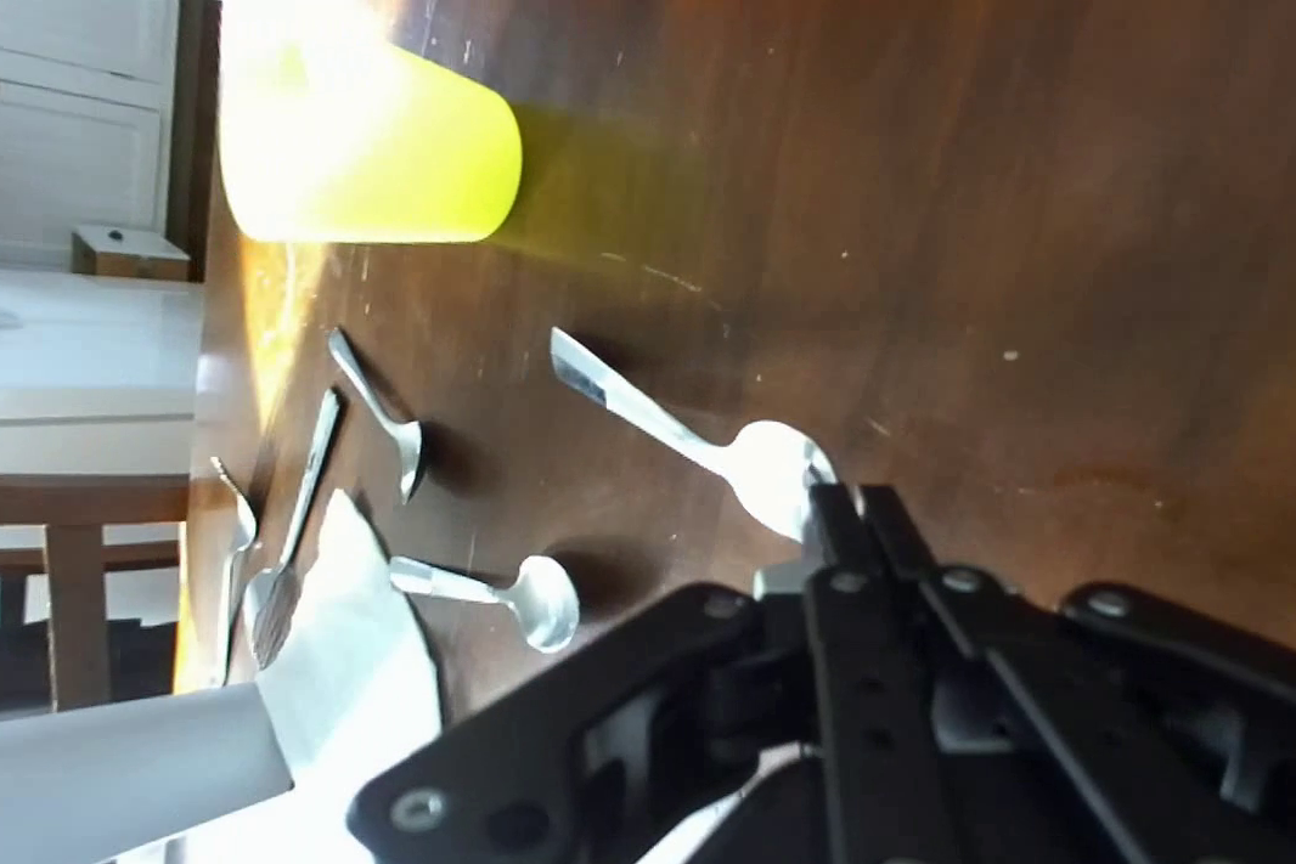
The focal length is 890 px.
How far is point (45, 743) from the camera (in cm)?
44.5
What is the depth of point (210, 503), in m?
0.603
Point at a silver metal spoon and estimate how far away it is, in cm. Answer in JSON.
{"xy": [406, 433], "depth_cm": 39.9}
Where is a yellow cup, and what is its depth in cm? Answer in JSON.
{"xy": [368, 141], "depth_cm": 28.9}
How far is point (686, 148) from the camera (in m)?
0.274
